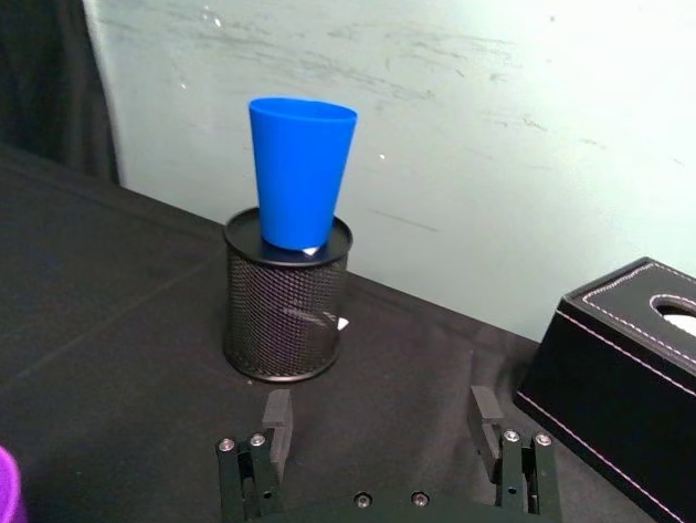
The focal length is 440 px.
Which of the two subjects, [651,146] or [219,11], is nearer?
[651,146]

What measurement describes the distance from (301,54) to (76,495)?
2.003ft

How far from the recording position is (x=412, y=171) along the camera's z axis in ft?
2.097

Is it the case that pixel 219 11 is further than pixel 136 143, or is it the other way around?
pixel 136 143

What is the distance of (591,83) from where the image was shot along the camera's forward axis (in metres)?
0.492

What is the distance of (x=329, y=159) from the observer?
0.239 metres

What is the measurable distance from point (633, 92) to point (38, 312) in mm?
615

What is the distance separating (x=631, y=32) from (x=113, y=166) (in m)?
0.912

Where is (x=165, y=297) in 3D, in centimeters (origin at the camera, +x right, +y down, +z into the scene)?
(-15.3, 3.1, 36.3)

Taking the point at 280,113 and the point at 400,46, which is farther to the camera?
the point at 400,46

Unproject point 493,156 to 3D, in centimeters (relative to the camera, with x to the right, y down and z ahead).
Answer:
(19.3, -14.0, 57.6)

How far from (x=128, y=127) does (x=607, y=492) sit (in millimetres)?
968

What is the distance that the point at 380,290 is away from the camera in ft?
1.359

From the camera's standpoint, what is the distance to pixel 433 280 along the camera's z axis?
2.291 ft

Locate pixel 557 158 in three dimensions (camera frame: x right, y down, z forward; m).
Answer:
(0.262, -0.129, 0.541)

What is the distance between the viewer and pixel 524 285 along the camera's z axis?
0.630 m

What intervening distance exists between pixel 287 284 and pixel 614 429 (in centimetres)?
21.2

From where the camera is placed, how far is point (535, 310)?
25.15 inches

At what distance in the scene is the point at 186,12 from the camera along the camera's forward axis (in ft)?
2.342

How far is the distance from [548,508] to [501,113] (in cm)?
52.1

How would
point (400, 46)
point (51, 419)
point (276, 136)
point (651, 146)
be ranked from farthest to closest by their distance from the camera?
point (400, 46), point (651, 146), point (51, 419), point (276, 136)

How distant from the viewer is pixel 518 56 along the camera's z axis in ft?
1.693

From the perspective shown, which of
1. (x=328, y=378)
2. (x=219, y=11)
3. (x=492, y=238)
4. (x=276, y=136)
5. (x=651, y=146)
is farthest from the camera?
(x=219, y=11)
